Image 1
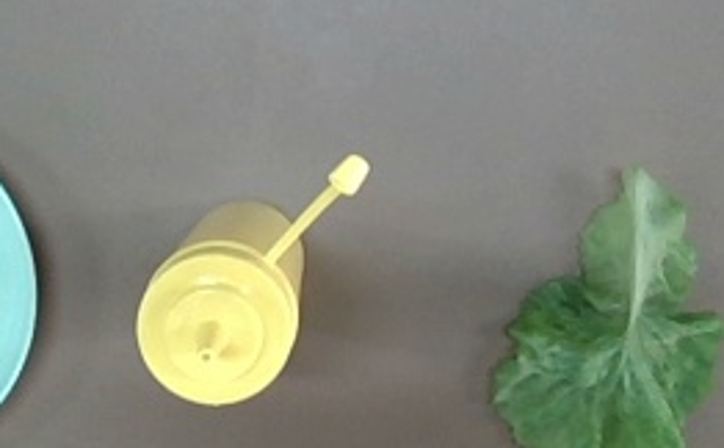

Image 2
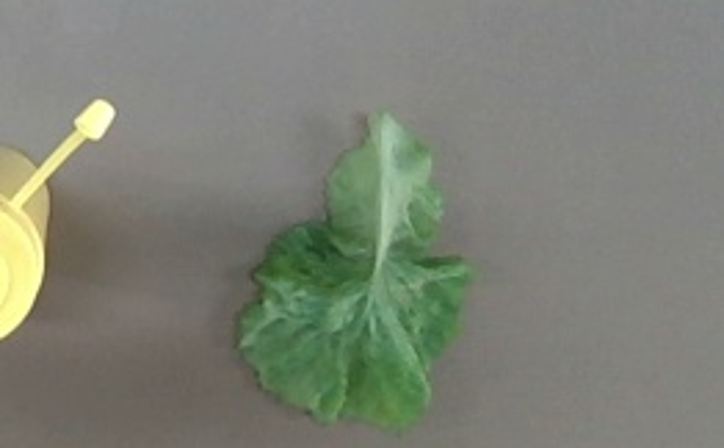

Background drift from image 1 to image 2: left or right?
left
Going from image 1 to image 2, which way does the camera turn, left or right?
right
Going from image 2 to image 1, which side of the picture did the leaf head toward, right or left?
right
